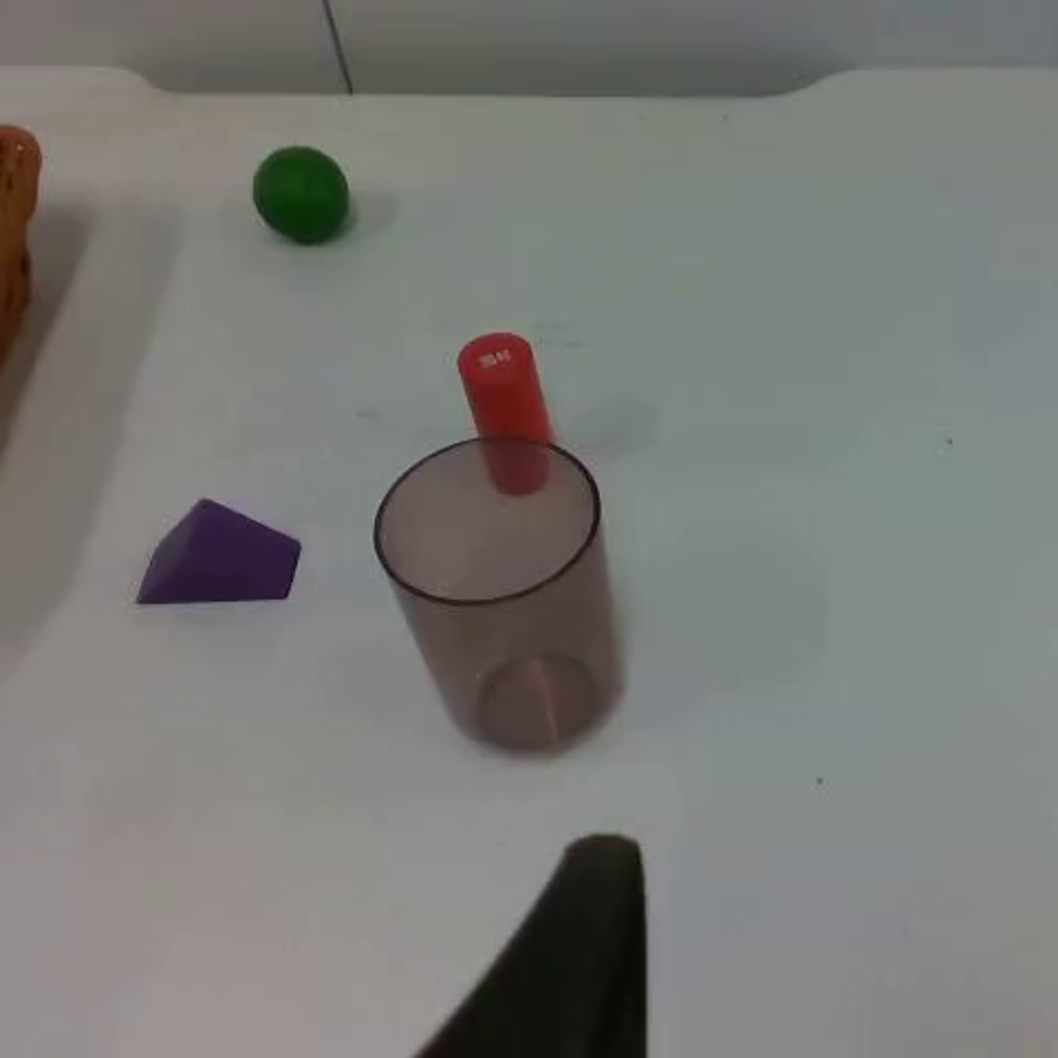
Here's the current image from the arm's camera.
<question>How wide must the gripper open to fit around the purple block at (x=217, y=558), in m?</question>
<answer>About 0.037 m, judging by the image.</answer>
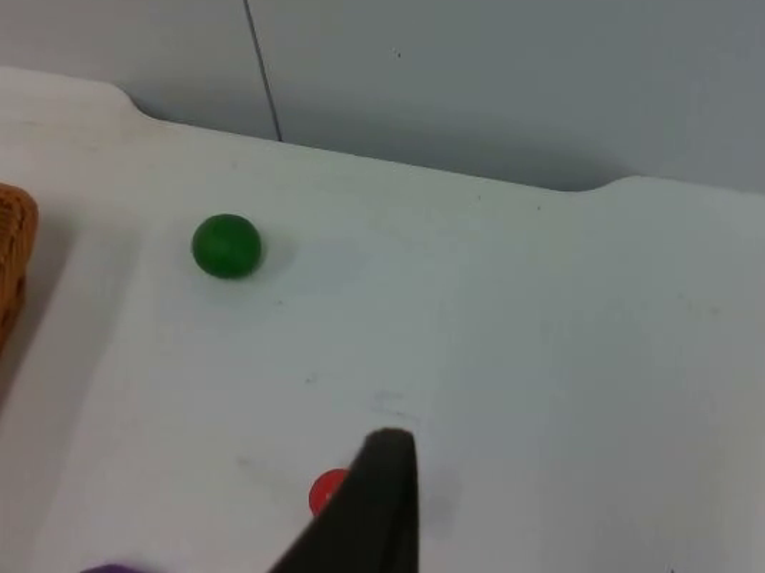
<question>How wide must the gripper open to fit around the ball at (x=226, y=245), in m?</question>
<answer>About 0.047 m, judging by the image.</answer>
